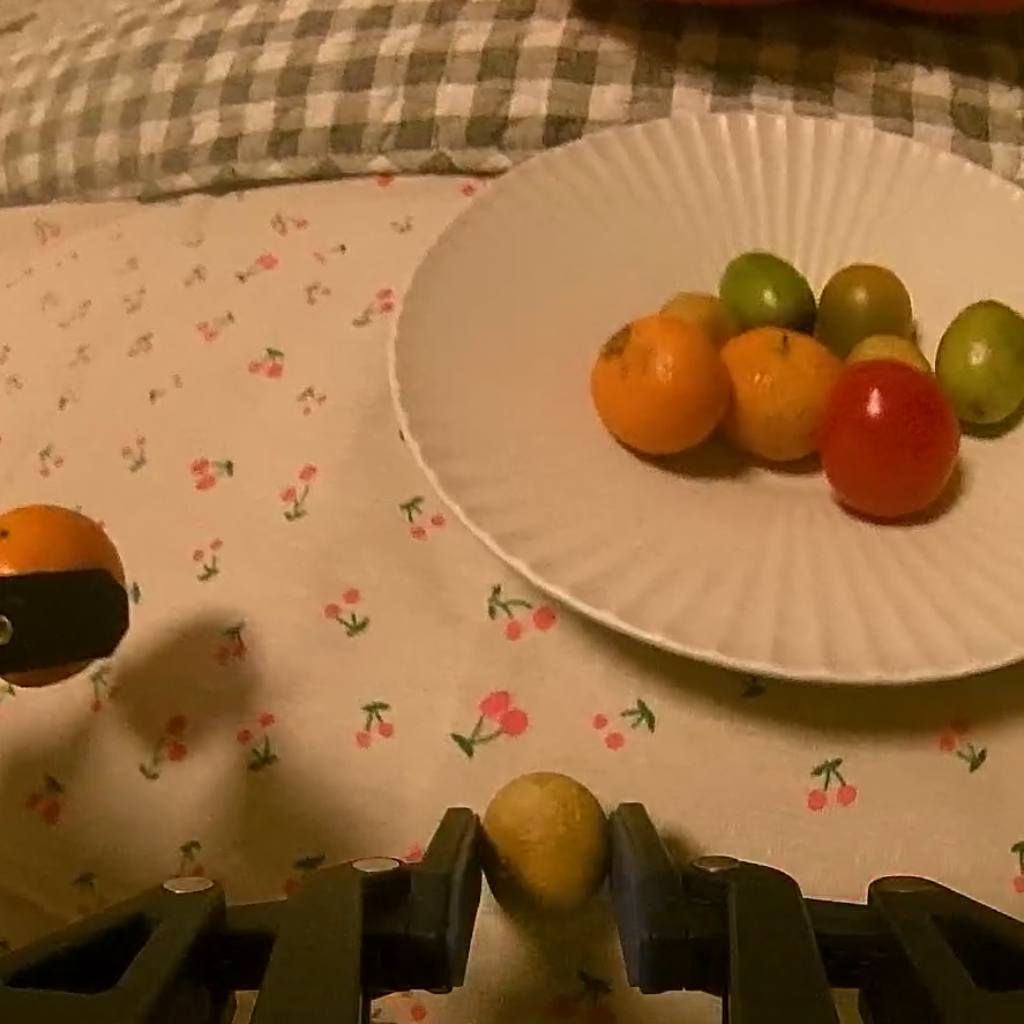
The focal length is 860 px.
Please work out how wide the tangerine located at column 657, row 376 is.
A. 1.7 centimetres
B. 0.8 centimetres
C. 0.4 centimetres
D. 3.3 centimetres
D.

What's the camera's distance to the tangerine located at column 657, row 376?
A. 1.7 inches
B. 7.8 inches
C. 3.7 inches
B.

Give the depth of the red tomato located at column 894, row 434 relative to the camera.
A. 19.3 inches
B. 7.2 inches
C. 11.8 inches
B.

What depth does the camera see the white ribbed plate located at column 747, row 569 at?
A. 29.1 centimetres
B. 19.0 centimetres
B.

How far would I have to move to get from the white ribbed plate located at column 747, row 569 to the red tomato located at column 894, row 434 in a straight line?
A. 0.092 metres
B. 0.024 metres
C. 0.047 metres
C.

